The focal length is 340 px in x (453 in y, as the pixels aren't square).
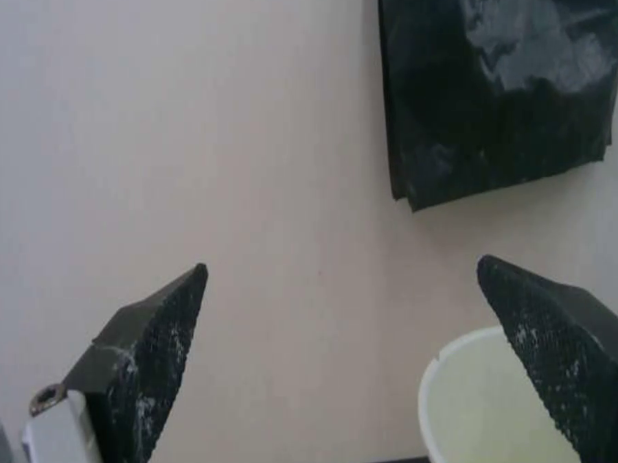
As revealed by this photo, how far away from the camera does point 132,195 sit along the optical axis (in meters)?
0.427

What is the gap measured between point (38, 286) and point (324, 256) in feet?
1.267

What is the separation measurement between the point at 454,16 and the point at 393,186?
155 mm

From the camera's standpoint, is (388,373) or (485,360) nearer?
(485,360)

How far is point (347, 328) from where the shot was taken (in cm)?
48.6

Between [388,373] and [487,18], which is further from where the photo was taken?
[388,373]

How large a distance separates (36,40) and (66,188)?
0.128m

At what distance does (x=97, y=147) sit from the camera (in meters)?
0.412

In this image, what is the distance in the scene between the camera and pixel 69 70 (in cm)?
39.1

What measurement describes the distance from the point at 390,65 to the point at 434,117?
0.067 m

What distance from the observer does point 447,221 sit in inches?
17.95

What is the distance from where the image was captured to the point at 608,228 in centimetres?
44.6

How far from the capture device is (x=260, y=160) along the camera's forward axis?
0.423m

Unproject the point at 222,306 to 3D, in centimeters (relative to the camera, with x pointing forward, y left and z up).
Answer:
(47.0, 12.1, -7.9)

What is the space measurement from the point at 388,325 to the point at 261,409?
0.218 meters

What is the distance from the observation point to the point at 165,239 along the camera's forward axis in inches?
17.44

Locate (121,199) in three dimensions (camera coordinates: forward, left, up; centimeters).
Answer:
(42.8, 23.7, 3.0)

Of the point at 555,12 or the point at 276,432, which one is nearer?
the point at 555,12

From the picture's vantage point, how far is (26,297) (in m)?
0.454

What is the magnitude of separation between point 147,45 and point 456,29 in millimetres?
344

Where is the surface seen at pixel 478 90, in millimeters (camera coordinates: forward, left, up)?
(364, -186, 116)
